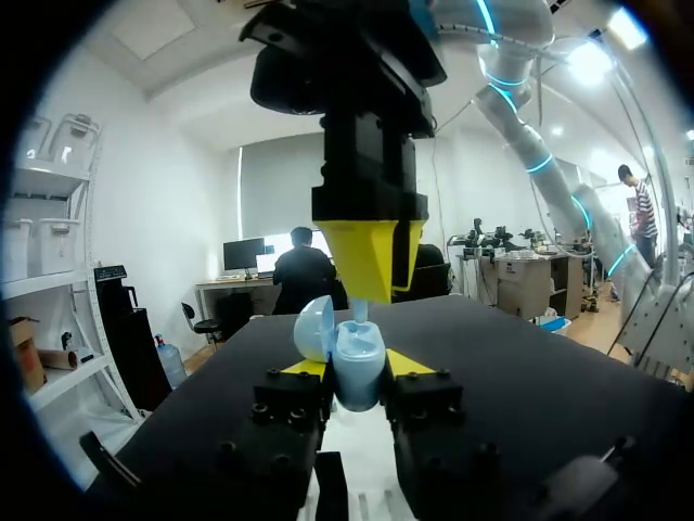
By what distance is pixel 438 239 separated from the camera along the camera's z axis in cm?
276.7

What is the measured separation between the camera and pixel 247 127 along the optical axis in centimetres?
208.8

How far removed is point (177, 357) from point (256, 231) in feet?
5.936

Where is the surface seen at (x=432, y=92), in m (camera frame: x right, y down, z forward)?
(0.780, -1.800, 1.783)

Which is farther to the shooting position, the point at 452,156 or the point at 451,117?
the point at 452,156

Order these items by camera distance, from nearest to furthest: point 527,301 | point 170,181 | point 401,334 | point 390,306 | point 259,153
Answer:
point 401,334, point 390,306, point 527,301, point 170,181, point 259,153

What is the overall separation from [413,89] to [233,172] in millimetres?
3212

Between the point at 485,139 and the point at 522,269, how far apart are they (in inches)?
92.80

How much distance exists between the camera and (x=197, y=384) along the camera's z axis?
10.49 inches

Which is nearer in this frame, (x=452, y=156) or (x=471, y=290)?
(x=471, y=290)

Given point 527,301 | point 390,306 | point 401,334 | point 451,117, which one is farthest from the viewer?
point 451,117

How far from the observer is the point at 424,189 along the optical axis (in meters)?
2.724

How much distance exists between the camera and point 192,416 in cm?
18.7

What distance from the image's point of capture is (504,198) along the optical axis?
268.6 centimetres

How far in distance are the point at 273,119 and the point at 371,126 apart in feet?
8.952

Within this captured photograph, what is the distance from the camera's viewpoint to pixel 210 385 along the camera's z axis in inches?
10.63

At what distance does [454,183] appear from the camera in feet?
8.919

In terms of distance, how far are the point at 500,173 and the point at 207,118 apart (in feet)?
12.493

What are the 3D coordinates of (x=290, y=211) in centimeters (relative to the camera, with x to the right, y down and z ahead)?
(-81.0, -65.7, 262.3)

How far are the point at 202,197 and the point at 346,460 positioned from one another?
2.852 meters

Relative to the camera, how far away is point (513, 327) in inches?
14.97

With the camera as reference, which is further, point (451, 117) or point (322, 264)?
point (451, 117)

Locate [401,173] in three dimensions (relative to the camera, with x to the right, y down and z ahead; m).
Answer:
(0.022, -0.047, 0.107)
